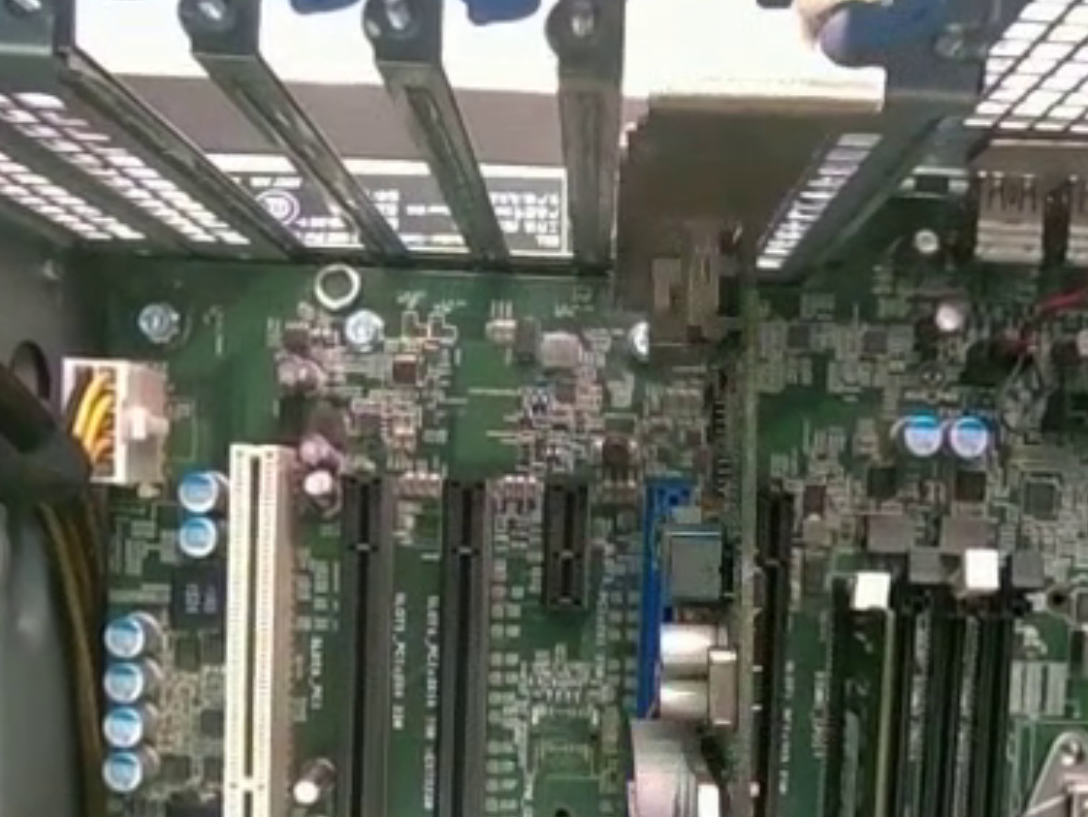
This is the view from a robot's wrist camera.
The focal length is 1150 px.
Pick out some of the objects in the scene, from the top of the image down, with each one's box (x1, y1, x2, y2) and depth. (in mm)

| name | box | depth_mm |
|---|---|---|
| blue silver capacitor | [945, 413, 995, 462] | 229 |
| blue silver capacitor | [175, 471, 227, 515] | 228 |
| black RAM slot | [541, 483, 591, 611] | 229 |
| blue silver capacitor | [177, 515, 221, 561] | 228 |
| blue silver capacitor | [102, 611, 163, 660] | 229 |
| blue silver capacitor | [102, 660, 163, 704] | 229 |
| blue silver capacitor | [102, 747, 160, 794] | 230 |

